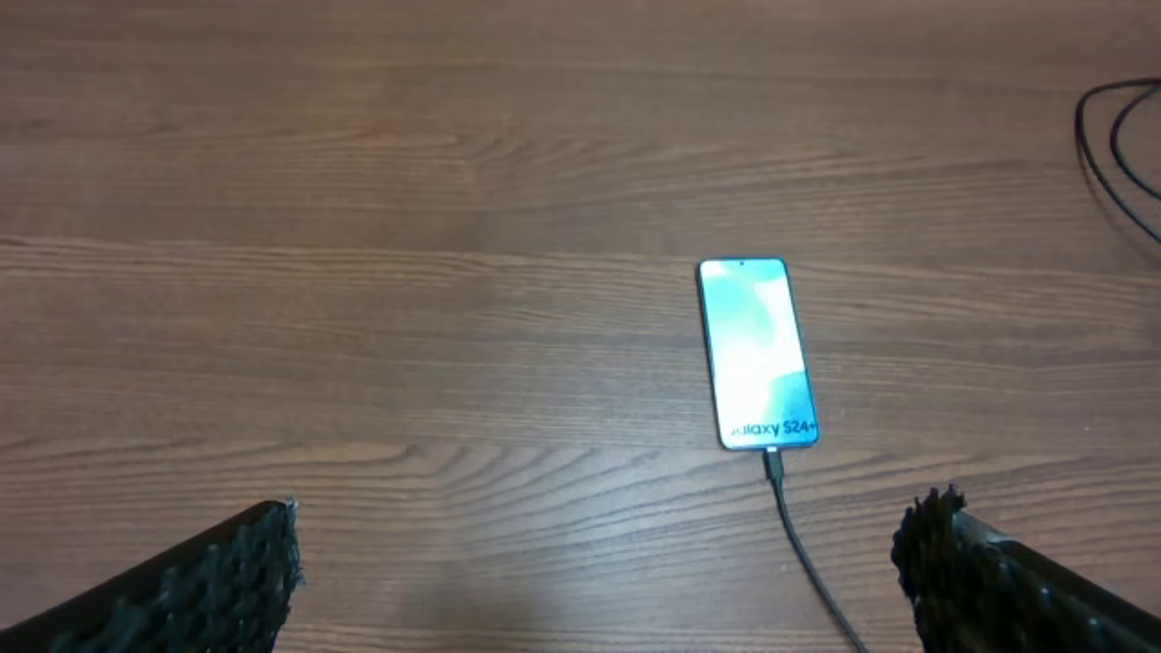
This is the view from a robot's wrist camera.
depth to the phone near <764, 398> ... 45 centimetres
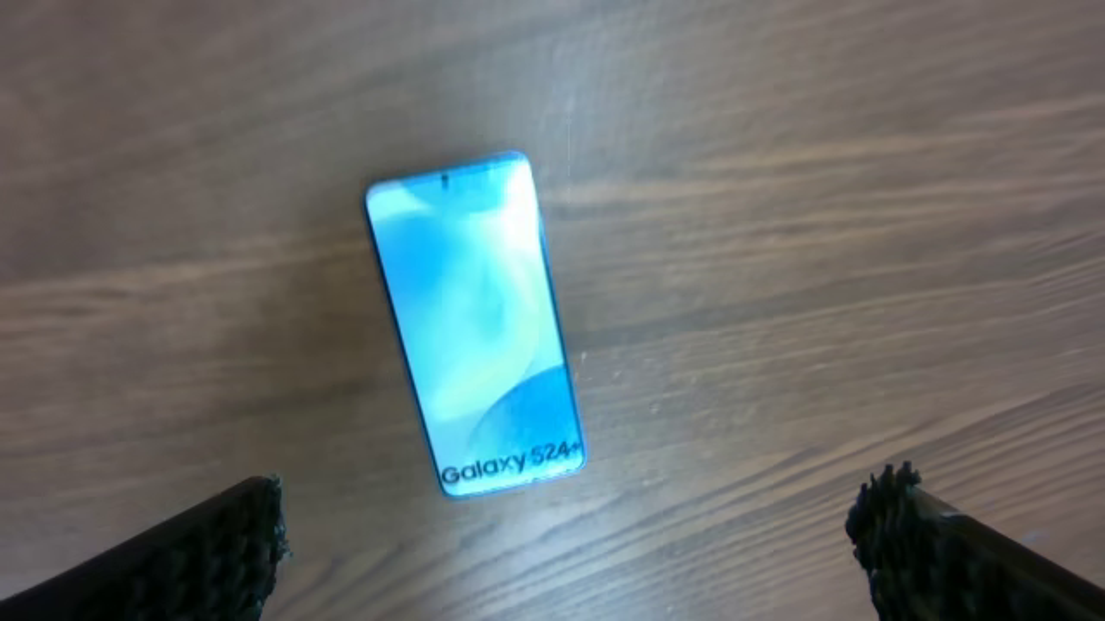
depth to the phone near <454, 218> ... 25 centimetres
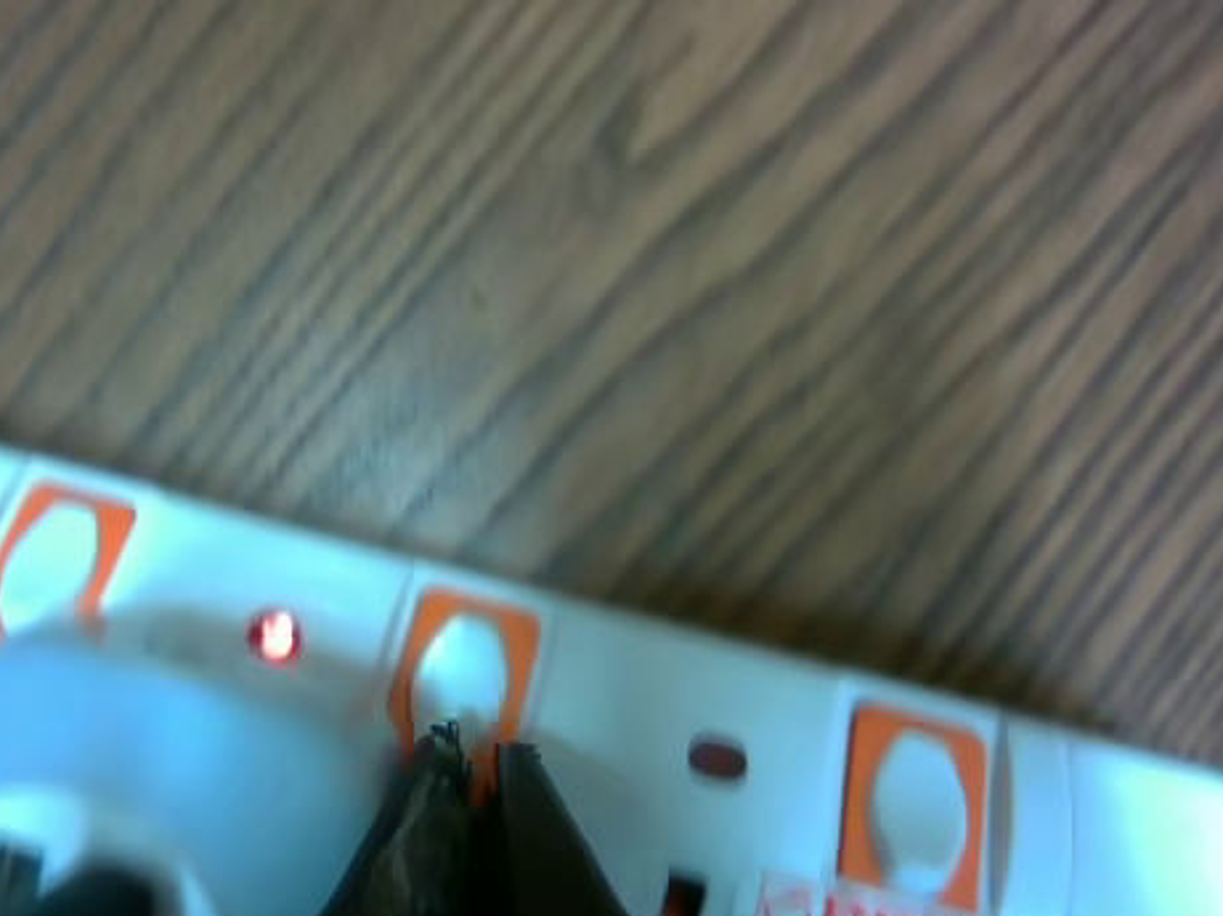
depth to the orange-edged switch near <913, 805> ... 10 centimetres
